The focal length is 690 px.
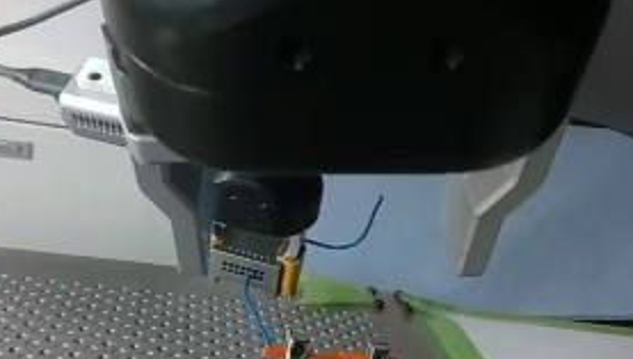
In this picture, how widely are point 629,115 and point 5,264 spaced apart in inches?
37.69

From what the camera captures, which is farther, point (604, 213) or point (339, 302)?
point (604, 213)

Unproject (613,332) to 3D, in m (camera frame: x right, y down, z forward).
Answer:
(0.305, 0.158, 0.726)

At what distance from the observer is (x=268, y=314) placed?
598 mm

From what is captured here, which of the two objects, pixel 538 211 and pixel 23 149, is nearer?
pixel 538 211

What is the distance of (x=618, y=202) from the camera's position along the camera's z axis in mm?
962

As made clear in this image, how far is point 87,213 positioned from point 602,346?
2.526 feet

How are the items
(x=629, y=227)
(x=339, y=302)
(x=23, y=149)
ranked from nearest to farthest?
(x=339, y=302) → (x=629, y=227) → (x=23, y=149)

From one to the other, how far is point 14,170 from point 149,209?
21.3cm

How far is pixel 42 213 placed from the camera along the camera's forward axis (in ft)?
3.552

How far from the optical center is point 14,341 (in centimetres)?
47.8

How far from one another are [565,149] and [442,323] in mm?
534

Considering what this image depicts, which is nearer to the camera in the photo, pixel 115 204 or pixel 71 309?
pixel 71 309

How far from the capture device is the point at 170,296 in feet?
1.969

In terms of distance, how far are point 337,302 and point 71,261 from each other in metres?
0.250

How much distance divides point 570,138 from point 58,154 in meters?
0.800

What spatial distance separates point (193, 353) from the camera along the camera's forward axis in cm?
50.9

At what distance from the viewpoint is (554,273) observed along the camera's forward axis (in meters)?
0.814

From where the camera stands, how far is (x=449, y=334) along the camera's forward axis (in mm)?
632

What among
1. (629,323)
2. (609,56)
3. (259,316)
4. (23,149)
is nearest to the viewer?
(259,316)

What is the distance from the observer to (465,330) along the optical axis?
653mm

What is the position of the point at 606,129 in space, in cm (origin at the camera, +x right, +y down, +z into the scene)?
(47.0, -8.0, 116.6)

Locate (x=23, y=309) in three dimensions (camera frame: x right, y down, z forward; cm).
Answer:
(-22.8, 10.1, 52.5)
